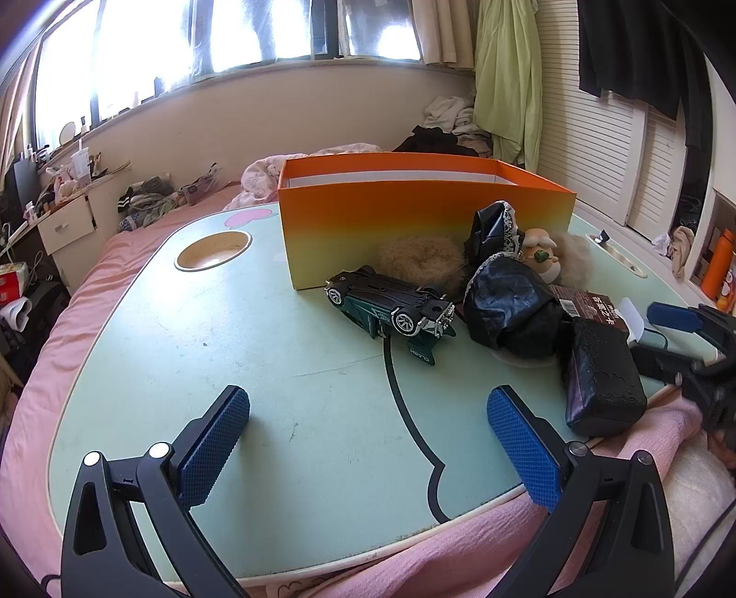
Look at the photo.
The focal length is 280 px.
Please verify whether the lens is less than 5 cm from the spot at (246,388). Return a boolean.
false

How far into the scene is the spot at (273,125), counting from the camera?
105.0 cm or so.

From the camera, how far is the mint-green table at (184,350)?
Approximately 13.5 cm.

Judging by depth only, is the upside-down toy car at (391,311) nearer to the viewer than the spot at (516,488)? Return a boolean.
false

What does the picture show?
A gripper faces a pale green tabletop on a pink-covered bed, with a toy car, an open box, a plush toy and other items on it.

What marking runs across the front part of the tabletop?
A curvy black line runs down toward the front edge.

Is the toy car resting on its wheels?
No, it is upside down with its wheels facing up.

